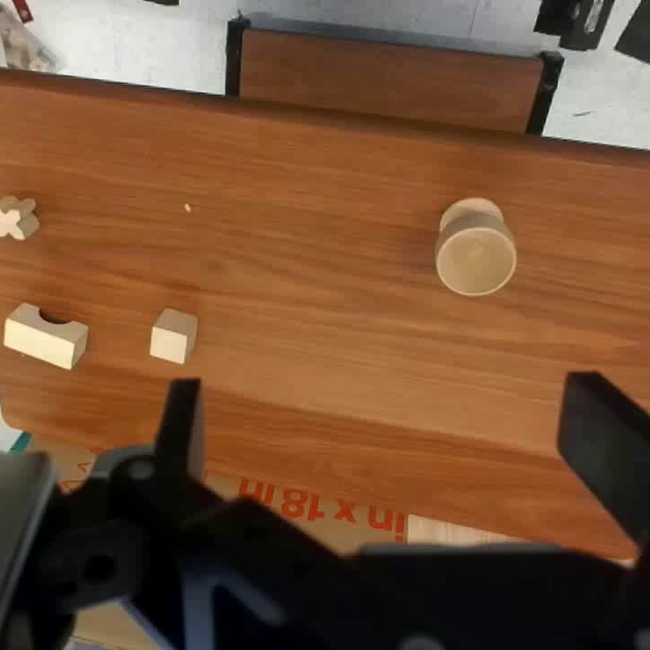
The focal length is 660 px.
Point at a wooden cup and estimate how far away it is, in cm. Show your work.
Location: (475, 254)
Endpoints: (435, 247), (515, 247)
Apparent size = 515 - 435 = 80 px
Physical size ≈ 4.7 cm
Depth = focal length × physical size / apparent size = 660 × 4.7 / 80 = 38.8 cm
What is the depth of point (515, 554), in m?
0.095
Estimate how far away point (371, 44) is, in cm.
112.2
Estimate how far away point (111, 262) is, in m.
0.540
